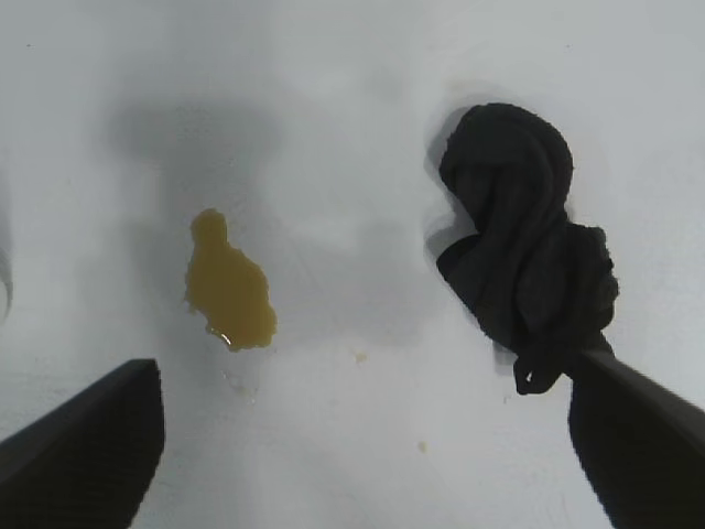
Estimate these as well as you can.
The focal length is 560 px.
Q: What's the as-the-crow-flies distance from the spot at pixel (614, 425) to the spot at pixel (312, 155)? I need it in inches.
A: Close to 8.4 inches.
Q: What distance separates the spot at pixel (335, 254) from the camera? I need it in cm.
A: Close to 28.3 centimetres.
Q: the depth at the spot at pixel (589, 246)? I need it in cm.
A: About 22.3 centimetres.
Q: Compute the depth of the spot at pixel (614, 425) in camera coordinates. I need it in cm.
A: The depth is 10.3 centimetres.
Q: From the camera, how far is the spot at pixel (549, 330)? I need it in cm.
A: It's 23.0 centimetres away.
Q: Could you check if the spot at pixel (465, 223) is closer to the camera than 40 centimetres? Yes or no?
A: Yes
